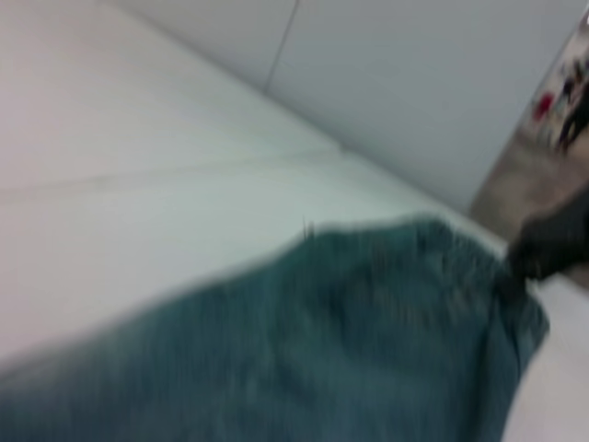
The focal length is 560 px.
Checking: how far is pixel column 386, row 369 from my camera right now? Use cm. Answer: 35.8
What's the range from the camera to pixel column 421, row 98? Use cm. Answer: 83.6
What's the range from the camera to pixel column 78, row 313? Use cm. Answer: 31.2
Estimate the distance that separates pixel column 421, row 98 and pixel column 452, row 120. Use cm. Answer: 5.7
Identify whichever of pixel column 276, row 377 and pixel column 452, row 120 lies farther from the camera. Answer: pixel column 452, row 120
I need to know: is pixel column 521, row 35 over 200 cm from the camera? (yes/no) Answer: No.
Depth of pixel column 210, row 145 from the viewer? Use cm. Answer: 60.3
